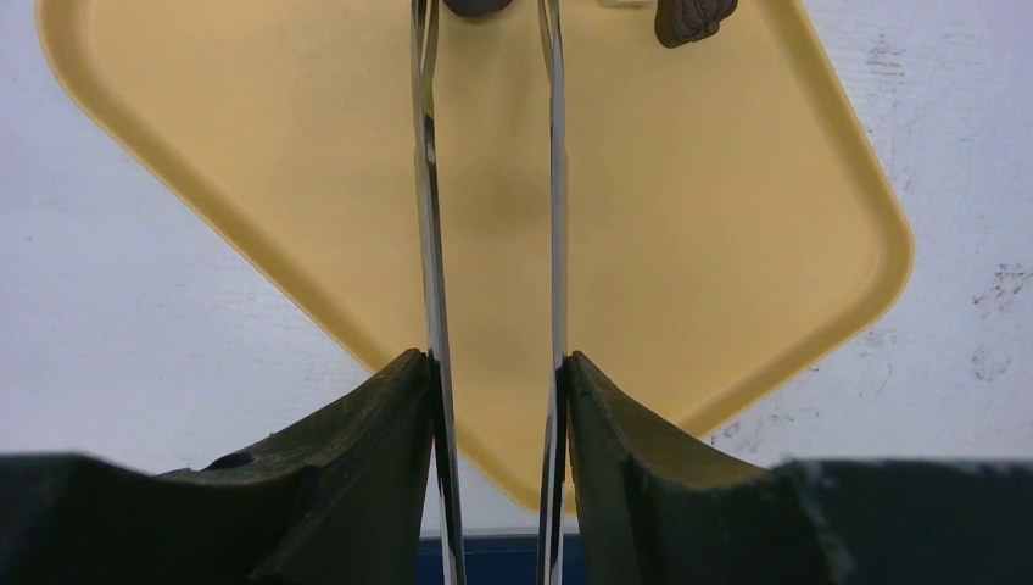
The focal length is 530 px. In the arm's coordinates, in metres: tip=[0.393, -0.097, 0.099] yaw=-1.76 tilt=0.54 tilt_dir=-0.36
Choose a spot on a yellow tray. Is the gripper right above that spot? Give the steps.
Yellow tray: pixel (741, 237)
Going straight down, the gripper lands at: (483, 268)
Error right in the image: about 0.116 m
Error up in the image: about 0.013 m
Image right, in the arm's axes = (cos(yaw), sin(yaw)) = (cos(-1.76), sin(-1.76)) = (-0.188, -0.982)
Image up, in the arm's axes = (-sin(yaw), cos(yaw)) = (0.982, -0.188)
Move = error right * image right + error up * image up = 0.116 * (-0.188, -0.982) + 0.013 * (0.982, -0.188) = (-0.009, -0.116) m
Target = tip + move = (0.393, -0.097) + (-0.009, -0.116) = (0.384, -0.213) m
Distance to move = sqrt((-0.009)^2 + (-0.116)^2) = 0.116 m
Lined up (within 0.02 m)? 0.116 >= 0.02, so no
